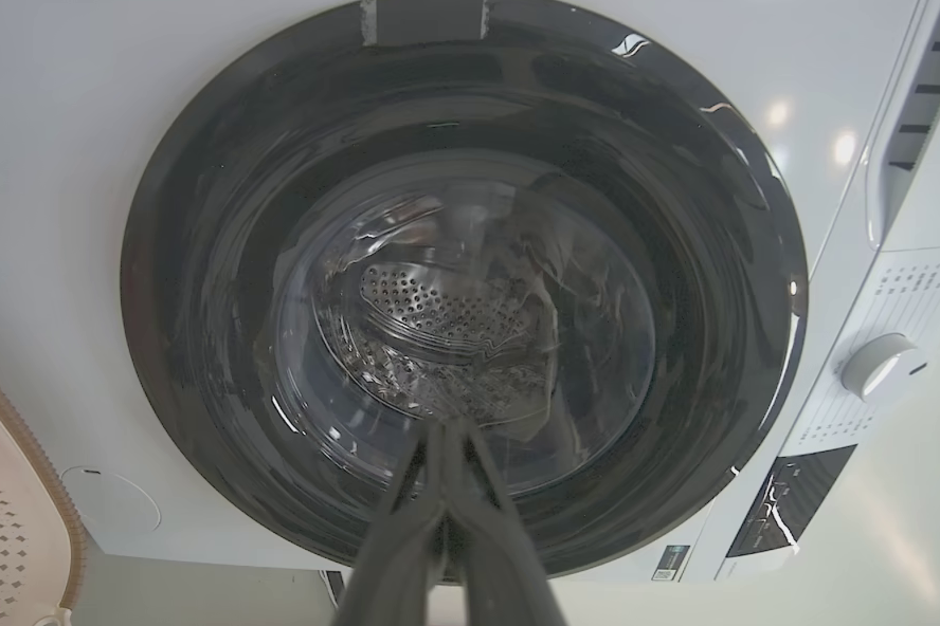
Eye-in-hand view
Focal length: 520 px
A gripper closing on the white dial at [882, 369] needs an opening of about 0.054 m.
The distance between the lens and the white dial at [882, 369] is 0.387 m.
